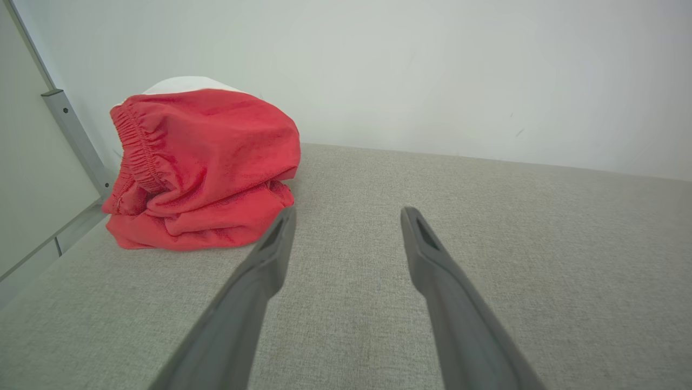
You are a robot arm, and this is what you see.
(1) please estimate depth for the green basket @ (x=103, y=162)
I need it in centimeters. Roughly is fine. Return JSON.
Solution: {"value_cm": null}
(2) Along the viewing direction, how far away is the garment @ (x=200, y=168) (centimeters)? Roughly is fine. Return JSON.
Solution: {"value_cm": 22}
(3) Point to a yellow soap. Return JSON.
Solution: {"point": null}
